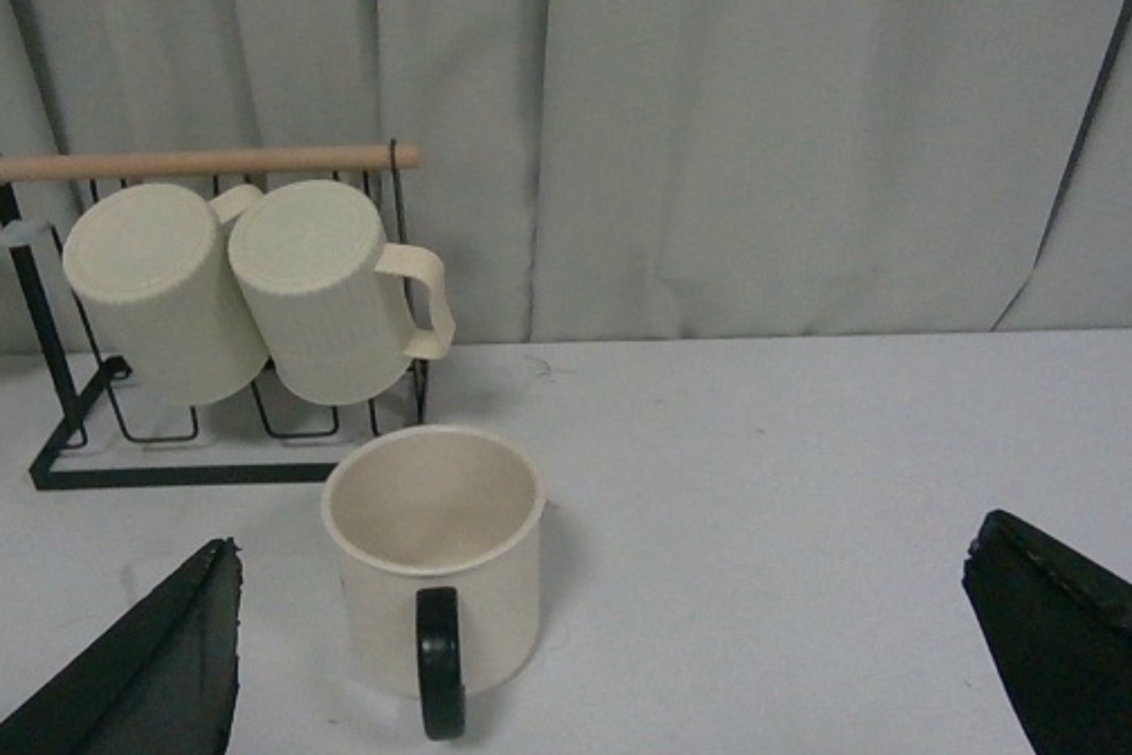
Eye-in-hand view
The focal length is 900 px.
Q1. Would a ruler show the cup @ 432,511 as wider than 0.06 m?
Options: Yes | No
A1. Yes

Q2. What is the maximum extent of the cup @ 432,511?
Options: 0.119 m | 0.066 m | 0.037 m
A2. 0.119 m

